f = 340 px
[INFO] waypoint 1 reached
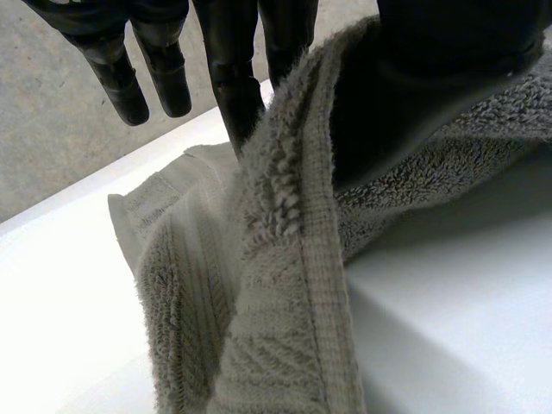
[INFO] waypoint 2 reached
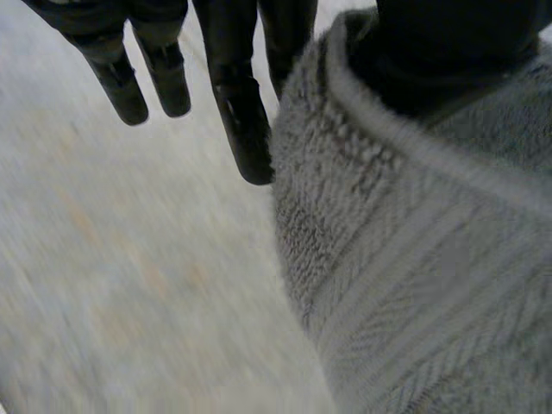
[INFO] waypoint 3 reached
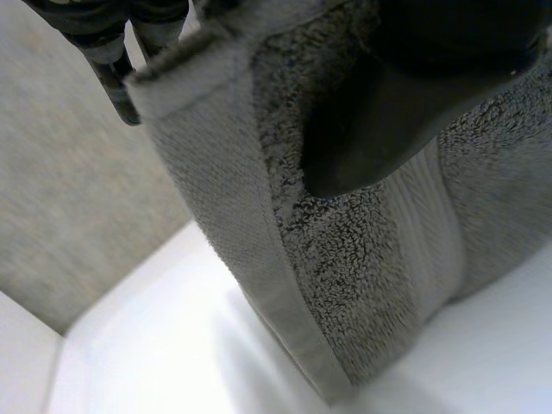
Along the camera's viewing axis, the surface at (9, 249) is 57.3 centimeters out.
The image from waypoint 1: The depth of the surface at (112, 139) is 62.9 centimeters.
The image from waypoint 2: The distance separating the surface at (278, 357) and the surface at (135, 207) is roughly 34.7 centimeters.
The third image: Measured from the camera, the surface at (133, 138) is 63.4 centimeters away.
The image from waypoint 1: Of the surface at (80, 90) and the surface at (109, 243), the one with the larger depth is the surface at (80, 90).
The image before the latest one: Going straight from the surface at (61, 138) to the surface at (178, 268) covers 30.3 centimeters.
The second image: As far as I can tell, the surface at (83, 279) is 53.7 centimeters from the camera.
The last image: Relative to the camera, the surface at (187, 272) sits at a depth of 50.6 centimeters.
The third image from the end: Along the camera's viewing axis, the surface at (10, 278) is 35.6 centimeters out.
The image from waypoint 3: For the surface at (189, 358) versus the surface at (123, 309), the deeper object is the surface at (123, 309).
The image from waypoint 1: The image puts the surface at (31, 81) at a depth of 54.7 centimeters.
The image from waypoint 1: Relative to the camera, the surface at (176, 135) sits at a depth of 63.6 centimeters.
